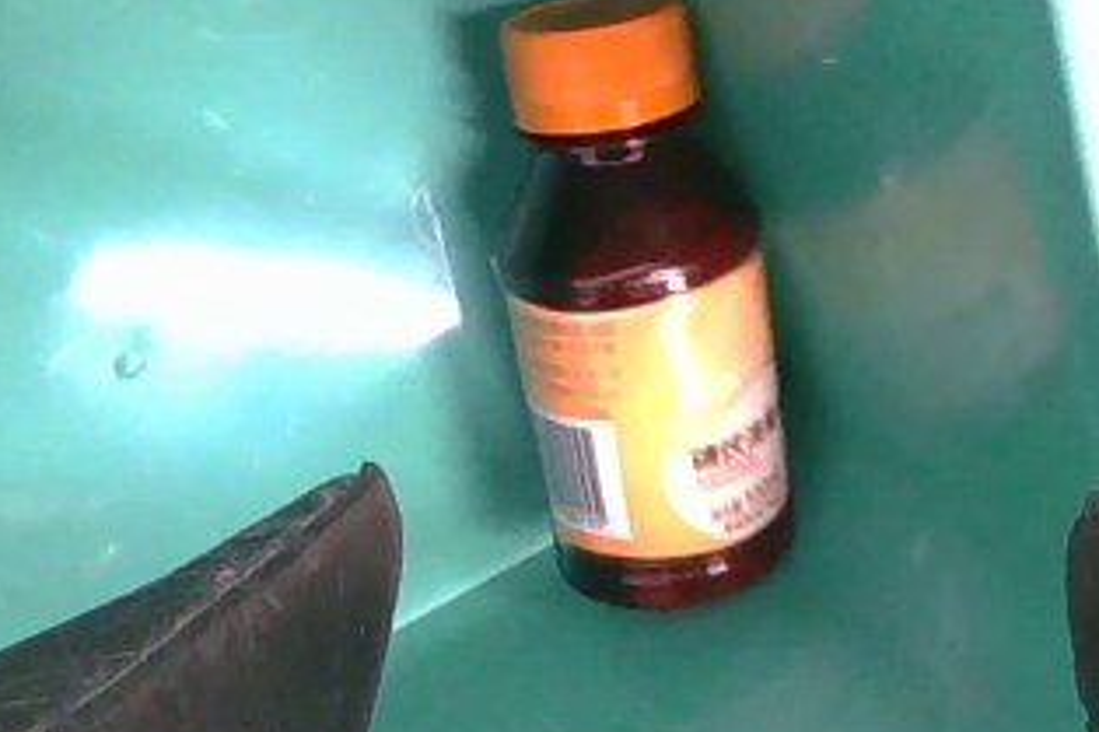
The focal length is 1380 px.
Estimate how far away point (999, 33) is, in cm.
14.0
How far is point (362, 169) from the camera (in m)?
0.229
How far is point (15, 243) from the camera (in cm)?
21.1
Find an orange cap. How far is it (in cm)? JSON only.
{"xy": [600, 71], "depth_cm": 20.5}
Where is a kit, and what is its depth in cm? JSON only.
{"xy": [68, 366], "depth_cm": 22.0}
